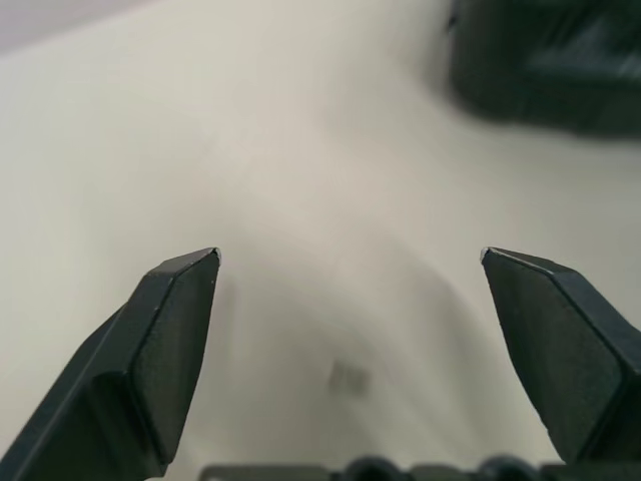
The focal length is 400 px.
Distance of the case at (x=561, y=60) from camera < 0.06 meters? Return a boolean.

false

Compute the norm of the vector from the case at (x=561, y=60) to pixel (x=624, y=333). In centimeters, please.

Around 11.9 centimeters, point to point.

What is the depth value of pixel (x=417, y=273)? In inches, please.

Close to 4.9 inches.

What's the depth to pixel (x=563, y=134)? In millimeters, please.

I'd say 155 millimeters.

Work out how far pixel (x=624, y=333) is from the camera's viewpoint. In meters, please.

It's roughly 0.063 meters from the lens.

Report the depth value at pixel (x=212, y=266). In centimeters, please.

I'd say 10.2 centimeters.

